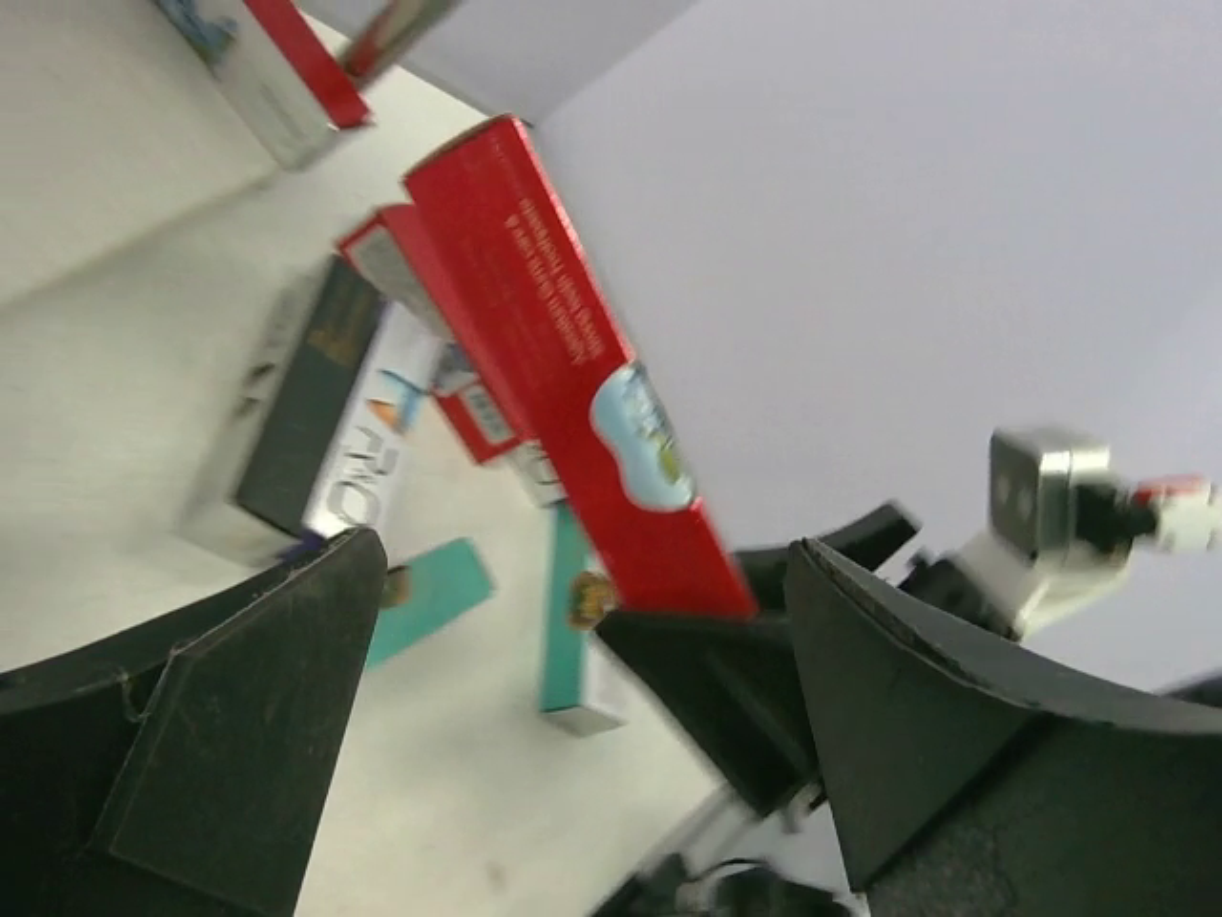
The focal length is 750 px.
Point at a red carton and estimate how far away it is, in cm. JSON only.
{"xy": [527, 314], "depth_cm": 23.7}
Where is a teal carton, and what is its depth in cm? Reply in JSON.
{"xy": [583, 696], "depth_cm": 50.1}
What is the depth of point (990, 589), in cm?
25.4
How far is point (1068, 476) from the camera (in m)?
0.24
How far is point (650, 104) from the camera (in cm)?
80.2
